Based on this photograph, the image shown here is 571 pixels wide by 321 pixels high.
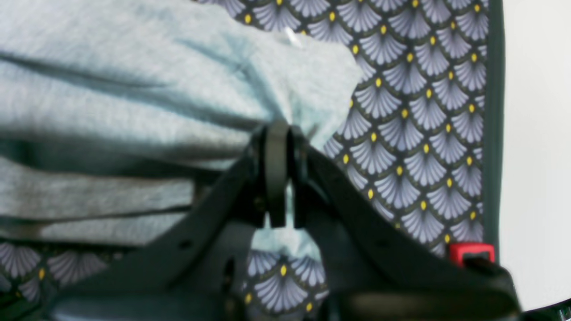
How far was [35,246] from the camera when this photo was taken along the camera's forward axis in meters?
0.131

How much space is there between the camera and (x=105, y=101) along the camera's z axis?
0.116m

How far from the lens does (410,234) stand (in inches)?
6.45

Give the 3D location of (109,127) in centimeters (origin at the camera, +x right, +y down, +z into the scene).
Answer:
(-8.3, -1.6, 11.4)

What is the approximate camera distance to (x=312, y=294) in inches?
5.95

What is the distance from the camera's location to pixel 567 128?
0.634 feet

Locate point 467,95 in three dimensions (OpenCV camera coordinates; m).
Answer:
(0.134, -0.048, 0.180)

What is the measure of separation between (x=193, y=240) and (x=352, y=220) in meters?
0.041

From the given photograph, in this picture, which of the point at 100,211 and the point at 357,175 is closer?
the point at 100,211

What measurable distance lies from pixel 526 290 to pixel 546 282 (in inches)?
0.76

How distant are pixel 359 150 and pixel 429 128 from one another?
55 mm

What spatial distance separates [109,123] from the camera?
0.114m

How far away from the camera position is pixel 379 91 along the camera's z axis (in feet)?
0.556

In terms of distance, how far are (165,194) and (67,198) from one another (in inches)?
1.88

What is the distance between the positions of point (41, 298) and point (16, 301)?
0.042ft

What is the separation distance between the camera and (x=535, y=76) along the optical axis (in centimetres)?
19.1

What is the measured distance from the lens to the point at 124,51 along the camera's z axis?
0.112 meters

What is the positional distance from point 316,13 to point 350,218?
0.503 ft

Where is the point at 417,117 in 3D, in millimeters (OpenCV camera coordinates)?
(92, -30, 171)

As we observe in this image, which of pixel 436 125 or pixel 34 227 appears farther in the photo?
pixel 436 125

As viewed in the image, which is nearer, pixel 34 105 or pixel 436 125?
pixel 34 105
